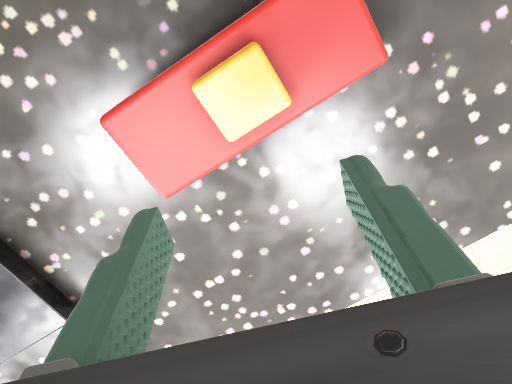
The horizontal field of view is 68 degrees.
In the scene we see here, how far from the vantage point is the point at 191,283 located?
0.375m

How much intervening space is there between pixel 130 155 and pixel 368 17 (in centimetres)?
18.3

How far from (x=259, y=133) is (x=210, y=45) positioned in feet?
0.217

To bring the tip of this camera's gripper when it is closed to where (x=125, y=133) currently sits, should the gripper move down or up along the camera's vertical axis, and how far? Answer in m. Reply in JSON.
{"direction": "up", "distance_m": 0.045}

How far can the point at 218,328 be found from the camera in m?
0.402

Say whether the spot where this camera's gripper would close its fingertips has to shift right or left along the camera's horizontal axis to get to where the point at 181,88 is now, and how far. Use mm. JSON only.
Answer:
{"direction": "left", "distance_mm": 48}

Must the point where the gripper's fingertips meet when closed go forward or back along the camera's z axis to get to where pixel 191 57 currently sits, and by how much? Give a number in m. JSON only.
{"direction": "forward", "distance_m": 0.092}

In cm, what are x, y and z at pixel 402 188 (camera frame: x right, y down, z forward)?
(4.4, -0.1, 11.4)

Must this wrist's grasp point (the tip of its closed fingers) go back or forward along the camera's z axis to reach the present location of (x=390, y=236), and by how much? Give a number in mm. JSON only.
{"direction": "back", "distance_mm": 55}

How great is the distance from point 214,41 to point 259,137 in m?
0.070

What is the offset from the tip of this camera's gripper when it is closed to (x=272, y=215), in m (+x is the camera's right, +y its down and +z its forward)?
(0.016, 0.017, 0.195)

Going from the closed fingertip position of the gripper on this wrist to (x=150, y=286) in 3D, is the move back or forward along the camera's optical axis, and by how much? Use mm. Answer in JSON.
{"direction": "back", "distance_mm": 26}

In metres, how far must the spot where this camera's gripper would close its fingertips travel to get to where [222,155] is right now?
0.126

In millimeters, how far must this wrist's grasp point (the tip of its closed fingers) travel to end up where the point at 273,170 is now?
179

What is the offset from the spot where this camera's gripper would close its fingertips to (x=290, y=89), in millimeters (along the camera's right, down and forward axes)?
(25, -74, 103)

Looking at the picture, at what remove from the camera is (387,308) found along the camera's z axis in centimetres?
6.1

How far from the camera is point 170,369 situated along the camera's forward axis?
0.205ft

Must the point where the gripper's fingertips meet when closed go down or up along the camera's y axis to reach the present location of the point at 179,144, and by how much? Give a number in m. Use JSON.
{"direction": "up", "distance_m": 0.038}

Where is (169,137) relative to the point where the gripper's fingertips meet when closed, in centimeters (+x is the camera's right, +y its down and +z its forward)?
(-5.9, -4.3, 11.2)

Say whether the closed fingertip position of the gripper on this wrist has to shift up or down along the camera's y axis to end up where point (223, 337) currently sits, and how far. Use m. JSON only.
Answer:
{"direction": "down", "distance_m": 0.020}
